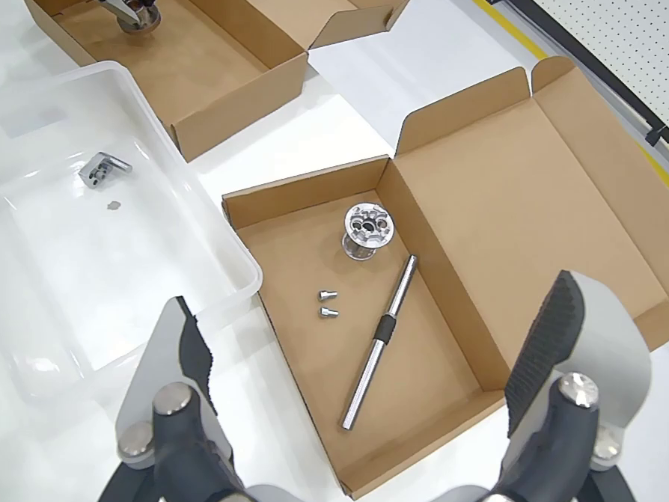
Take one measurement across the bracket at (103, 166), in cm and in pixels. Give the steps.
Physical size ≈ 4.5 cm
Endpoints: (81, 178), (119, 159)
Apparent size = √((119 − 81)² + (178 − 159)²) = 42 px
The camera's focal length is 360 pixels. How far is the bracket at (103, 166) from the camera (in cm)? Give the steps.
Depth = focal length × physical size / apparent size = 360 × 4.5 / 42 = 38.6 cm
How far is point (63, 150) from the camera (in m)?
0.401
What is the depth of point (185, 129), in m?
0.405
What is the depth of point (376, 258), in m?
0.457
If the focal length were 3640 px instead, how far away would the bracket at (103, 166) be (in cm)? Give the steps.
Depth = focal length × physical size / apparent size = 3640 × 4.5 / 42 = 390.0 cm
